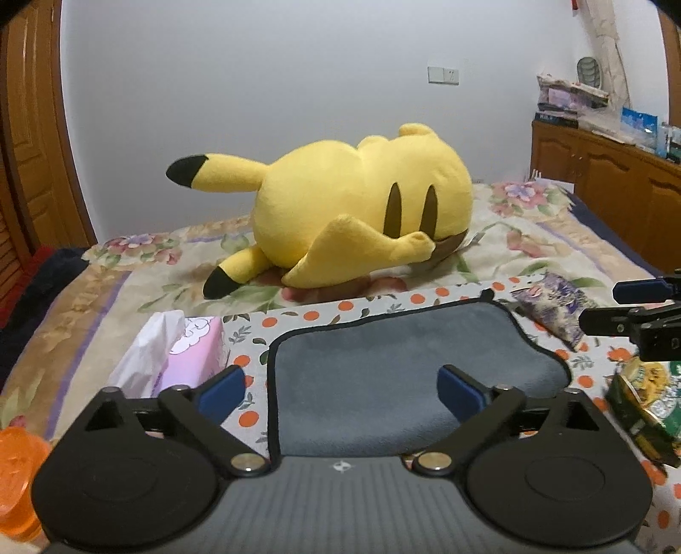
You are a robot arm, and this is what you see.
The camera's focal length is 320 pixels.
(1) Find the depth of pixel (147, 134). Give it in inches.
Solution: 47.7 inches
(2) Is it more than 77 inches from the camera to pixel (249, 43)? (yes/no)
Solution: no
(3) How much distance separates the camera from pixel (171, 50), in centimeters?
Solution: 99.8 centimeters
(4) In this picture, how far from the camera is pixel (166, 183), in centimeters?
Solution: 137.3 centimeters
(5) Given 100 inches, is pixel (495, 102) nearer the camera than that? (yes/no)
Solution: yes
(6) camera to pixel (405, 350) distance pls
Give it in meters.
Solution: 0.346 meters
